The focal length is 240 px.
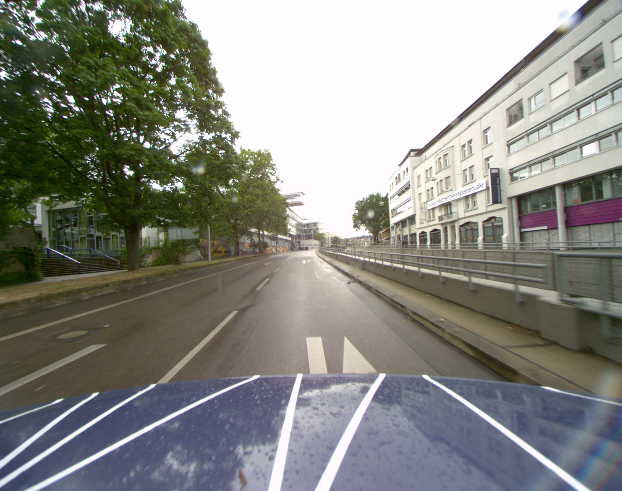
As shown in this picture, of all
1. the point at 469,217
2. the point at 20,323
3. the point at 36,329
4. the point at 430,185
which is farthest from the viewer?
the point at 430,185

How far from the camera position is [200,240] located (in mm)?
33995

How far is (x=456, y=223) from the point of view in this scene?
120ft

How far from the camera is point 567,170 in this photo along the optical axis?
21.7 metres

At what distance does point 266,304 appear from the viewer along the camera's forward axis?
7.16m

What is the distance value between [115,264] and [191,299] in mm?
22182

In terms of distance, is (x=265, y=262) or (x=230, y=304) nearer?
(x=230, y=304)

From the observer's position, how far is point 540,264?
11994 millimetres

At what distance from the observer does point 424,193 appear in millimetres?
45051

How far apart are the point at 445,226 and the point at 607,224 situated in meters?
19.4

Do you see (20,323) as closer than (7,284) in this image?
Yes

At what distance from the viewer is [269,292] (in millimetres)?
8972

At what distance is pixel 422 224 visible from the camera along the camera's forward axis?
46401 mm

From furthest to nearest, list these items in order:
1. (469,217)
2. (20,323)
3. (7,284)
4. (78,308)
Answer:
(469,217) → (7,284) → (78,308) → (20,323)

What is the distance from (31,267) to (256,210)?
16.8 meters

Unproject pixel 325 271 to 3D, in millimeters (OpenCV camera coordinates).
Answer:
(835, 1640, 15346)

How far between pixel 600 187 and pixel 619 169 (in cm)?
683

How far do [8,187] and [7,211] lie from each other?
904 millimetres

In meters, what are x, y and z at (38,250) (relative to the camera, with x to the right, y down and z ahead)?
(-17.81, 0.33, 15.12)

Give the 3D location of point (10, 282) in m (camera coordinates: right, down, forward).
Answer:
(-17.75, 2.18, 13.57)

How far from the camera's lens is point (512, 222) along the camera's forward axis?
2752cm

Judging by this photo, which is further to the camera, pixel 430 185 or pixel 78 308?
pixel 430 185

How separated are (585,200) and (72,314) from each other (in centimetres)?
3986
